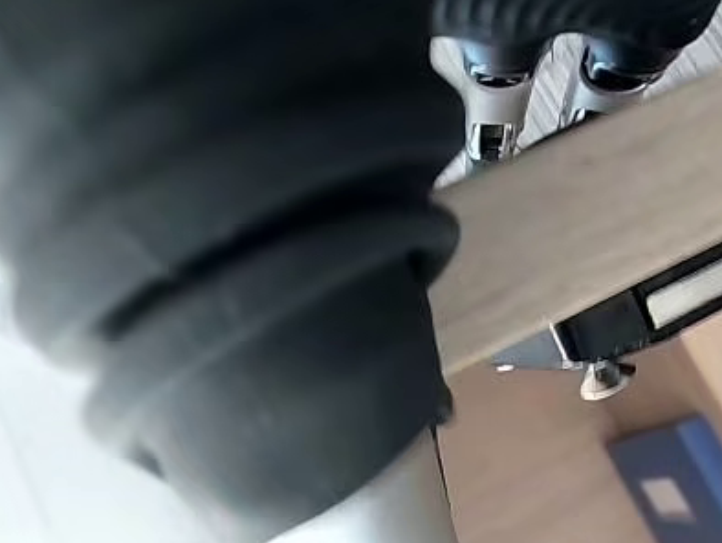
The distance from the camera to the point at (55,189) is 7.9 centimeters.
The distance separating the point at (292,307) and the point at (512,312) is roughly 3.2 centimeters.
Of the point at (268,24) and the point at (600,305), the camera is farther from the point at (600,305).
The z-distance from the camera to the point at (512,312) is 8.3 centimeters.
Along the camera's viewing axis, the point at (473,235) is 8.1 centimeters out.
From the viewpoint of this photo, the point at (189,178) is 8.1 centimeters away.
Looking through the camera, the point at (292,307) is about 8.4 centimeters away.
